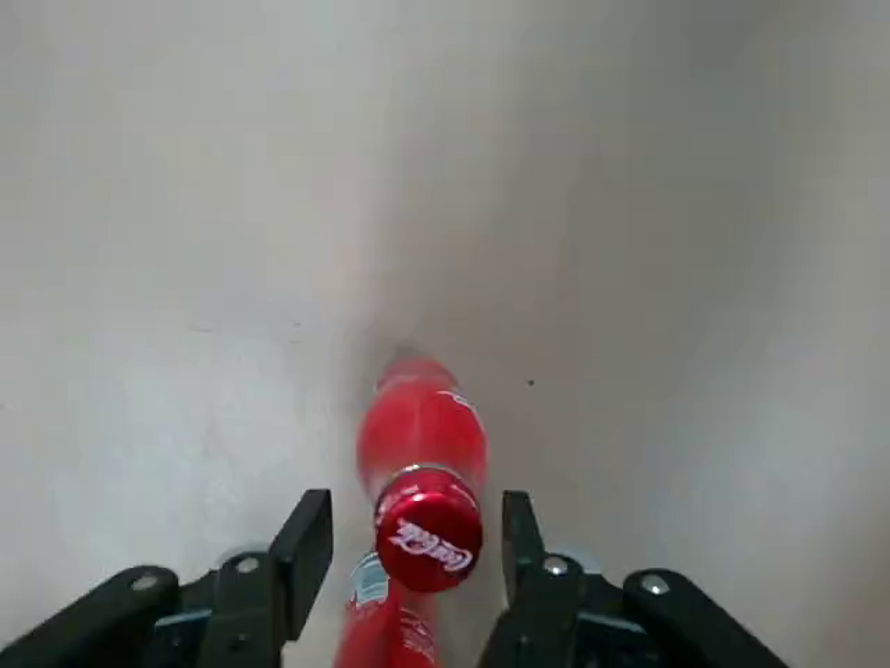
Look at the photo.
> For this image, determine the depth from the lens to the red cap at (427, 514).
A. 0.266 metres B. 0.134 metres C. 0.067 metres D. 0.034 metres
B
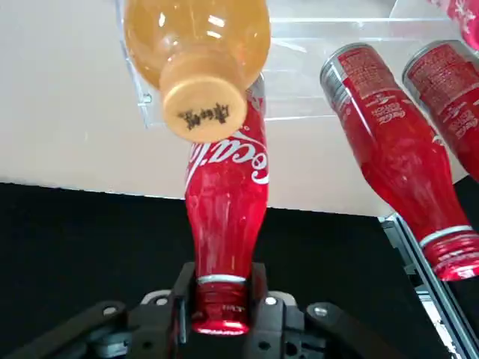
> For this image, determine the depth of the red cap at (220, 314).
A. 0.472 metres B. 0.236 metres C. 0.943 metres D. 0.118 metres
D
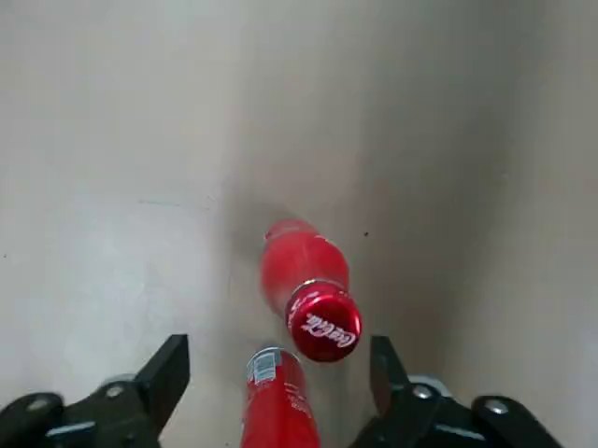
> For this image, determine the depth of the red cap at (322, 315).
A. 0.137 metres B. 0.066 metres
A
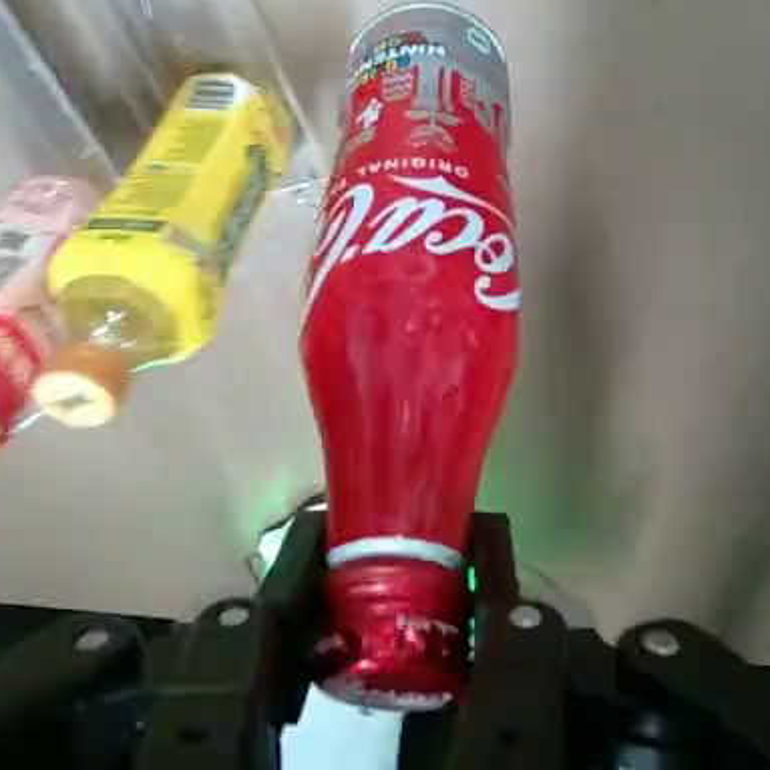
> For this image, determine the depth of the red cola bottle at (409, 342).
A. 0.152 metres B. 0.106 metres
A
